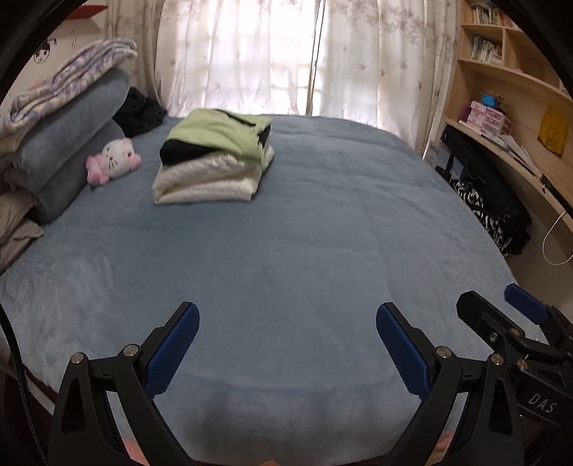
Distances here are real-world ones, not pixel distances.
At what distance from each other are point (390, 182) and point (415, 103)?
0.853 m

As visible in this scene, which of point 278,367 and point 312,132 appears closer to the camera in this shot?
point 278,367

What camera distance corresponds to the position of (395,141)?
1040 mm

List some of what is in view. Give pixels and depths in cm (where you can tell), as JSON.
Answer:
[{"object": "glossy white jacket", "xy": [207, 182], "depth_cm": 51.0}, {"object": "light green garment", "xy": [218, 133], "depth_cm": 50.3}, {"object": "black garment", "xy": [139, 111], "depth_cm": 92.5}, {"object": "black-and-white patterned cloth", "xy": [490, 219]}, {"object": "blue bed", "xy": [287, 232], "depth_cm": 47.0}, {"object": "floral blanket", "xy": [68, 82]}]

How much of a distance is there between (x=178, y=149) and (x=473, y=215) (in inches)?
39.29

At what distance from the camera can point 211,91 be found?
3.622ft

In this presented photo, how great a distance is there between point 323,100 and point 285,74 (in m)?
0.298

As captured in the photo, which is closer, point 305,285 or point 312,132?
point 305,285

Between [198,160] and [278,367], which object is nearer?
[278,367]

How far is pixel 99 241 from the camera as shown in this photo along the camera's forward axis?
0.400 metres

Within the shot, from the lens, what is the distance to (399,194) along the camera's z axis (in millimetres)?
632

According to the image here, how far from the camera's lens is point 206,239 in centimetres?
43.9

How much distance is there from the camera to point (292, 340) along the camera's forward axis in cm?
30.0

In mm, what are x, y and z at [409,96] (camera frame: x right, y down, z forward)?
(774, -914, 981)

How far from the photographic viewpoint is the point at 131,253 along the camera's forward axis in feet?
1.275

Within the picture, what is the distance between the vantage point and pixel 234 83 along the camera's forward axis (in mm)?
1085

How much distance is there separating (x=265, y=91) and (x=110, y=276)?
132.2 cm

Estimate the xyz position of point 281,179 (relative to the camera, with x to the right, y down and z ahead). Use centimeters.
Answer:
(-1.1, -18.8, 62.6)
